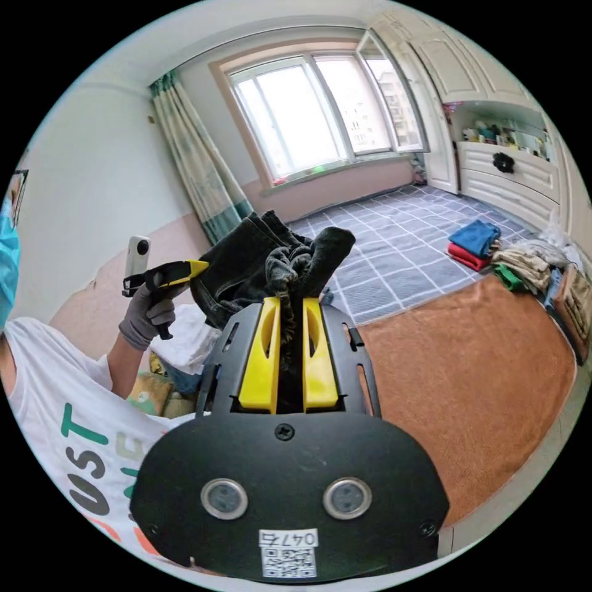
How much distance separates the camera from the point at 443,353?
408 millimetres

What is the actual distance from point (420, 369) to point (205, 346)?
0.64m

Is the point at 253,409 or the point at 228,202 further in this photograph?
the point at 228,202

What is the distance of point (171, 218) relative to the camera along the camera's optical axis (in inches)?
42.07

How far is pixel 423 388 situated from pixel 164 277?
0.62 metres

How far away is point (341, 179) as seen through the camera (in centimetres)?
161.4

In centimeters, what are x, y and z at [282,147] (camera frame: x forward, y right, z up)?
(152.3, -17.9, 175.5)

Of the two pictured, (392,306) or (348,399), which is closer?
(348,399)

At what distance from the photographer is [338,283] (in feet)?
2.66

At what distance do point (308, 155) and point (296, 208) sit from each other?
731 mm

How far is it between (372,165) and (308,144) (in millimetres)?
785

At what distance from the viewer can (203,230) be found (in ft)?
4.82

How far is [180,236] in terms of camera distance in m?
1.17

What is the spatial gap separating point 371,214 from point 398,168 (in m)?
1.00

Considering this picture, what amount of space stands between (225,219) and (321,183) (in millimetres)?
1085

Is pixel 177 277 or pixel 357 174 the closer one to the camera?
pixel 177 277

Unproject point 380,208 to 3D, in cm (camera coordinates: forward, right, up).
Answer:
(141.6, 79.8, 89.2)

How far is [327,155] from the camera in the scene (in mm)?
1647

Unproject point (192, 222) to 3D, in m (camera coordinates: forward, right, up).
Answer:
(1.310, -0.960, 0.716)

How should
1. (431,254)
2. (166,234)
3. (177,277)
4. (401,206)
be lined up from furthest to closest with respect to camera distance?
1. (401,206)
2. (166,234)
3. (431,254)
4. (177,277)

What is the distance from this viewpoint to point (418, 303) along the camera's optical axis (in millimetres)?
577

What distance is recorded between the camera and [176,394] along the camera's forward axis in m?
0.44

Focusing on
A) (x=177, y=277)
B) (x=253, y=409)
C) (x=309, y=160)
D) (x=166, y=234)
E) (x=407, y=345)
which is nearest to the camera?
(x=253, y=409)
